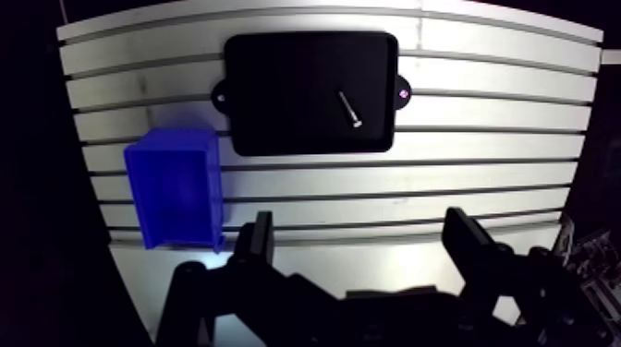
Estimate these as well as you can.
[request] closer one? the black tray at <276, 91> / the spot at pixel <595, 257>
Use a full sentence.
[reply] Of the two, the black tray at <276, 91> and the spot at pixel <595, 257>, the one nearest the camera is the black tray at <276, 91>.
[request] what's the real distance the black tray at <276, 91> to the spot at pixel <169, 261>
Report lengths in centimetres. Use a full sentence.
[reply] The real-world distance between the black tray at <276, 91> and the spot at pixel <169, 261> is approximately 32.0 centimetres.
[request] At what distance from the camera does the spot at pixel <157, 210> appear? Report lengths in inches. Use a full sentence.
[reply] The distance between the lens and the spot at pixel <157, 210> is 18.4 inches.
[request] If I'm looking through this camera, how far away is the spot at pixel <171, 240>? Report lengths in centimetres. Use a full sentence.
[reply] Seen from the camera, the spot at pixel <171, 240> lies at a depth of 48.1 centimetres.
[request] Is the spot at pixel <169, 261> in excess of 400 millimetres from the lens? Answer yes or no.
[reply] yes
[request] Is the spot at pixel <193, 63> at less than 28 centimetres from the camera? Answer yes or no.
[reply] no
